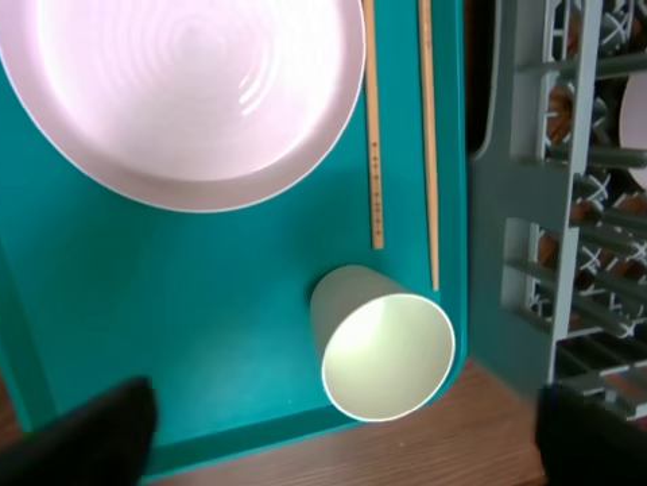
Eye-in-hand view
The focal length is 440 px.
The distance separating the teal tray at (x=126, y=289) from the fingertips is nine inches.
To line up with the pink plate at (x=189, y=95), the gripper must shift left.
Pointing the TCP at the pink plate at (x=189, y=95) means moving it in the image up.
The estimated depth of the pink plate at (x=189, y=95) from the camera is ten inches.
